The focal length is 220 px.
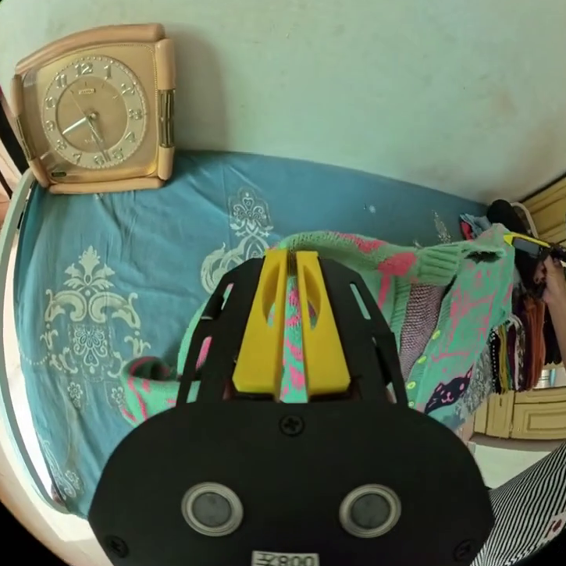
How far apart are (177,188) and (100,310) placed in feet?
1.133

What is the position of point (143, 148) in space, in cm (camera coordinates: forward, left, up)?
(38.2, 32.7, 29.7)

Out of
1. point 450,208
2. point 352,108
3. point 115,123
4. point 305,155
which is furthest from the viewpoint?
point 450,208

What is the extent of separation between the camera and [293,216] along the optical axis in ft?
1.858

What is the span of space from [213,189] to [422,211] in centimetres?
79.1

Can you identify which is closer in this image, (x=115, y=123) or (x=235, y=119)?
(x=115, y=123)

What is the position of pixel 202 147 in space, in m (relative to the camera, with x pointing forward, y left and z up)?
(0.514, 0.230, 0.370)

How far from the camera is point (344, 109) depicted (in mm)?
433

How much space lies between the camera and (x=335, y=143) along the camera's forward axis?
55.5cm

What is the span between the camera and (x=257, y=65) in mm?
302

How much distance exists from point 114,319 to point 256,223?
405 mm

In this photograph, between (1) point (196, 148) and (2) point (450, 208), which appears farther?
(2) point (450, 208)

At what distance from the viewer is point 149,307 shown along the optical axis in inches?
16.81

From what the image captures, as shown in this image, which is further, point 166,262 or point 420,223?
point 420,223

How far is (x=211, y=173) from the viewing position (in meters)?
0.517

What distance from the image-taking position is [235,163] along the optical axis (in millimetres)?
541

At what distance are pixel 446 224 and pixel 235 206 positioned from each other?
90.8 centimetres

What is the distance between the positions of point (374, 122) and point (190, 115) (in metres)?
0.491

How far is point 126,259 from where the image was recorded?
0.424 metres

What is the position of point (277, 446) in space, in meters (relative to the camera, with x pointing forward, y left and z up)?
(0.047, 0.002, -0.041)

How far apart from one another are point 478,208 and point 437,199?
20.64 inches

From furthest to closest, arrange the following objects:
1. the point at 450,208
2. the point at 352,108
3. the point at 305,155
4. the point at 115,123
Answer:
1. the point at 450,208
2. the point at 305,155
3. the point at 352,108
4. the point at 115,123

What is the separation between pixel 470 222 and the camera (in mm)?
797
